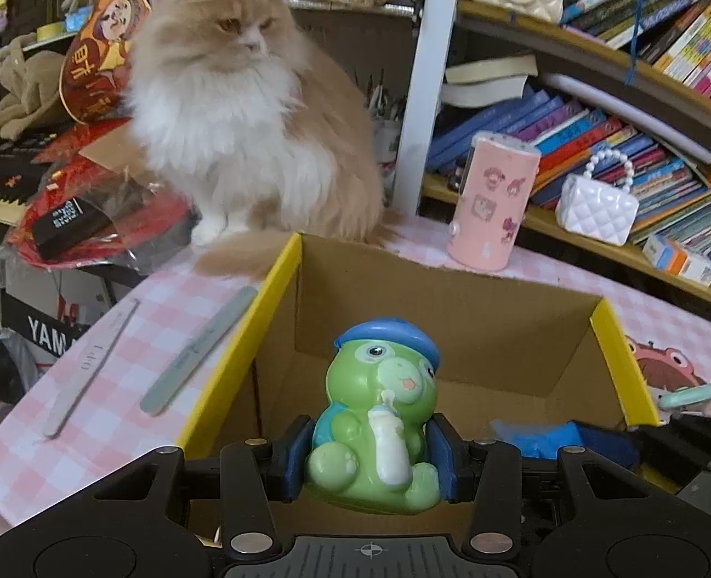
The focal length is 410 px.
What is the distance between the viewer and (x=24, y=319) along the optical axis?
863 mm

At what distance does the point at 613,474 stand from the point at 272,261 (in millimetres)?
401

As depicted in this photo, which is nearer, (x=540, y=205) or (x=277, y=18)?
(x=277, y=18)

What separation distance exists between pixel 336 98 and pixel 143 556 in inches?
18.05

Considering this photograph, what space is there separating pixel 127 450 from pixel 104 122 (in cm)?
70.8

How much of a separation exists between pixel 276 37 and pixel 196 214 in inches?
9.28

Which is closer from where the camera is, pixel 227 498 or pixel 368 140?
pixel 227 498

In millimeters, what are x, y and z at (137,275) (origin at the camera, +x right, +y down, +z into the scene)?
(-254, -20, 429)

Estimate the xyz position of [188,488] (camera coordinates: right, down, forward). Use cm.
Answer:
(-4.1, 4.7, 8.4)

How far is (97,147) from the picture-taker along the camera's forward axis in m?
0.581

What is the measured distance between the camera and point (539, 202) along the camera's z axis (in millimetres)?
603

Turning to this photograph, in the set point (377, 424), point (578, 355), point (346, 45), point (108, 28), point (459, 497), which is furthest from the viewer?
point (346, 45)

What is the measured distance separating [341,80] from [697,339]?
0.616m

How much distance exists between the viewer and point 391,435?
0.117m

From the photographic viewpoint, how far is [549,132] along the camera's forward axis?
0.552m

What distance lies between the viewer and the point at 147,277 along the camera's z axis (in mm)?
420

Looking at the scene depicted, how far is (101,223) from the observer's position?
431 mm

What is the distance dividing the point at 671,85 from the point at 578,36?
15.0cm

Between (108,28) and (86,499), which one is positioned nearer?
(86,499)

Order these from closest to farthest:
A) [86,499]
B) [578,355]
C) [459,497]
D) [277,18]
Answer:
[86,499], [459,497], [578,355], [277,18]

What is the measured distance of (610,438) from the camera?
16.6cm

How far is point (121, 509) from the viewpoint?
0.199 ft

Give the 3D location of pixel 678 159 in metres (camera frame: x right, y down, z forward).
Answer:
(0.512, -0.223, 0.483)
